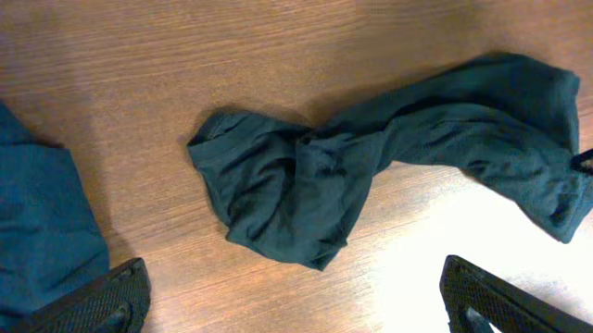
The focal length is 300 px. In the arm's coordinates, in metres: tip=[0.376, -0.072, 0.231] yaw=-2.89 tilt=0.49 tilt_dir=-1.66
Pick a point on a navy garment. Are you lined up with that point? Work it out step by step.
Navy garment: pixel (485, 120)
Spot straight below the gripper: (258, 200)
Error right in the picture ≈ 0.282 m
Error up in the picture ≈ 0.096 m
Picture right, in the arm's axes = (cos(yaw), sin(yaw)) = (cos(-2.89), sin(-2.89)) = (-0.969, -0.249)
Picture up, in the arm's axes = (-sin(yaw), cos(yaw)) = (0.249, -0.969)
Move = error right · picture right + error up · picture up = 0.282 · (-0.969, -0.249) + 0.096 · (0.249, -0.969) = (-0.249, -0.163) m
Target = tip + move = (0.376, -0.072) + (-0.249, -0.163) = (0.127, -0.235) m
Distance to move = √((-0.249)² + (-0.163)²) = 0.298 m
Lined up (within 0.02 m)? 0.298 ≥ 0.02, so no
